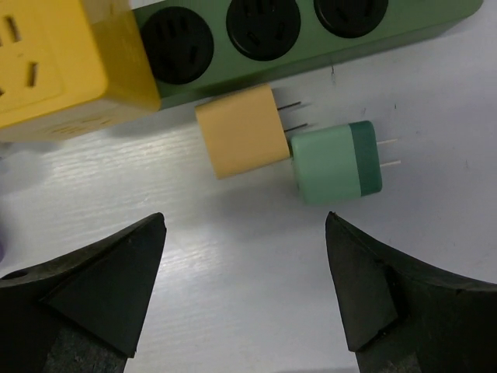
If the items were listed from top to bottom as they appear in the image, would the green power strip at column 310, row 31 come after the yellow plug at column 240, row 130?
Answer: No.
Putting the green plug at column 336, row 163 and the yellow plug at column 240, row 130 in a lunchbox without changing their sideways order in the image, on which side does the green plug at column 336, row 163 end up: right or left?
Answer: Right.
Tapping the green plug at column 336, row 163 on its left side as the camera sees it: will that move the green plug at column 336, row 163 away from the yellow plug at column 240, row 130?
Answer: Yes.
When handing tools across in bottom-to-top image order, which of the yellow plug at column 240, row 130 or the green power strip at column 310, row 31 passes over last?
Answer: The green power strip.
